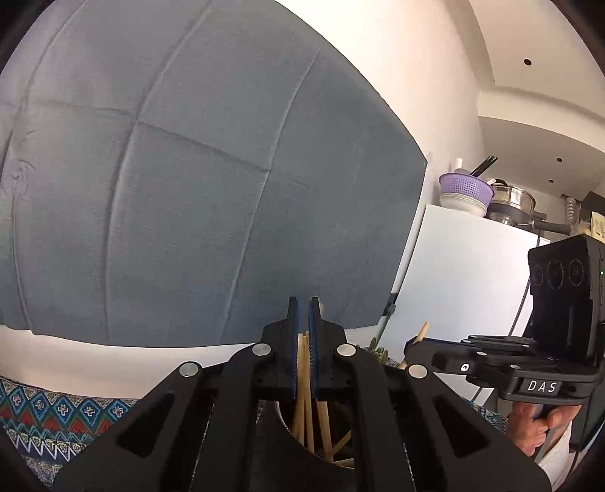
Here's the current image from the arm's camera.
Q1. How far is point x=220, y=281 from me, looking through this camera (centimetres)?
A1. 33.2 cm

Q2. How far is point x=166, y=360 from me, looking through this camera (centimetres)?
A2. 29.5 cm

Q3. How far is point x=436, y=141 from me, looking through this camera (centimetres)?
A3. 74.2 cm

